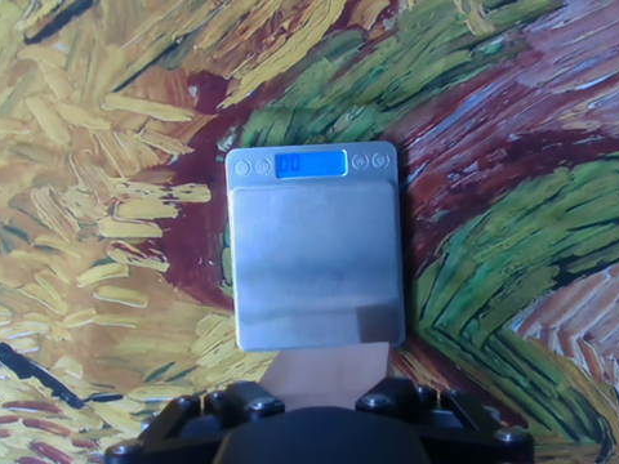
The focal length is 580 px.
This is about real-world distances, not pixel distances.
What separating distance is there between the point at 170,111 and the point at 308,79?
3.37 inches

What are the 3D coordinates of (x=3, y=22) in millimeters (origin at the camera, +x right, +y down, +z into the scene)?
(-185, -127, 360)

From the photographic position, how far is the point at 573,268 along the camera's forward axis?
1.120 feet

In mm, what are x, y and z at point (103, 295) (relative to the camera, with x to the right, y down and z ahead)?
(-126, 39, 363)

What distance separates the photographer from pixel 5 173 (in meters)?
0.37

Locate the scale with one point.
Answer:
(316, 263)

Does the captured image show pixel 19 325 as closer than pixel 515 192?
No

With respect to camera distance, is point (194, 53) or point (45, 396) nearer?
point (194, 53)

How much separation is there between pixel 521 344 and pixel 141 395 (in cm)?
23.6

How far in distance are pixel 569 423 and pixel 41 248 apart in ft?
1.11

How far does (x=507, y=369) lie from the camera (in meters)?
0.35

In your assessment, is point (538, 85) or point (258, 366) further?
point (258, 366)

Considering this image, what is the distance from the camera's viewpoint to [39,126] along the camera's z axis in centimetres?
36.3

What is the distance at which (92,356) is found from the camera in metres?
0.37

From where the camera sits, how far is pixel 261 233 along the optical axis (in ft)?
1.13

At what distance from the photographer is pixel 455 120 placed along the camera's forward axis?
1.111 feet

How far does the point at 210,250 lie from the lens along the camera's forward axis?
36.0cm

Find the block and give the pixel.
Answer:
(320, 369)

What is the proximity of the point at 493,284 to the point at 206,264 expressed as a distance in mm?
174
